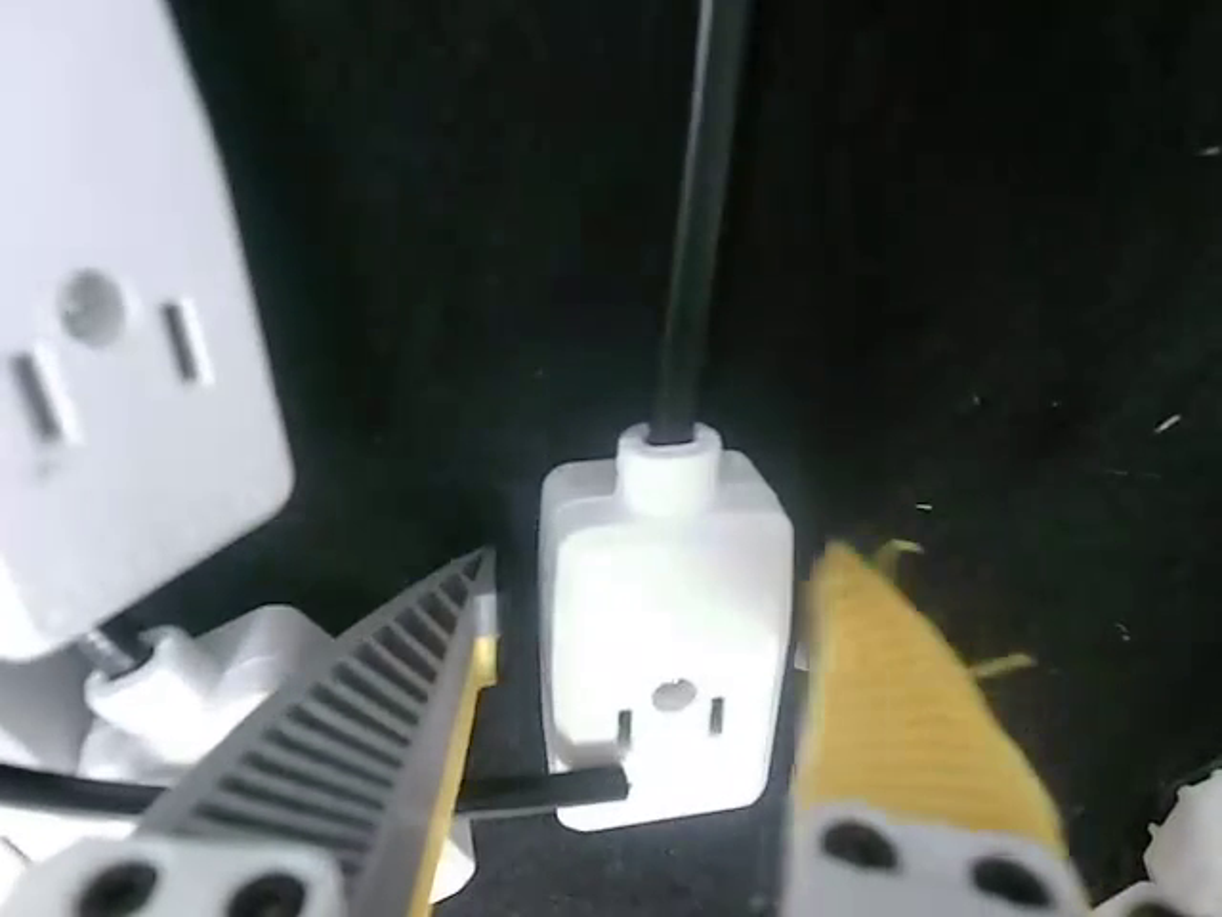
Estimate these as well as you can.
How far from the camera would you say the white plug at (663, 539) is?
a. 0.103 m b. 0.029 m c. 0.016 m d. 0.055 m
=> a
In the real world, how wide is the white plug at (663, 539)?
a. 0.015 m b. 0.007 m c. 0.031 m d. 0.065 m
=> c
